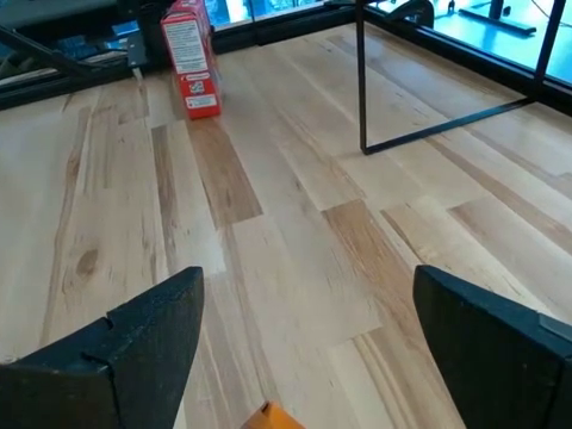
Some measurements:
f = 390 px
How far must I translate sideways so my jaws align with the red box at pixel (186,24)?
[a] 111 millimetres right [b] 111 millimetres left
b
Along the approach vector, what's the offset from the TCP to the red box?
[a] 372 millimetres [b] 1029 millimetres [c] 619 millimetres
a
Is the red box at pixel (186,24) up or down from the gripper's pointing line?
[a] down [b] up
b
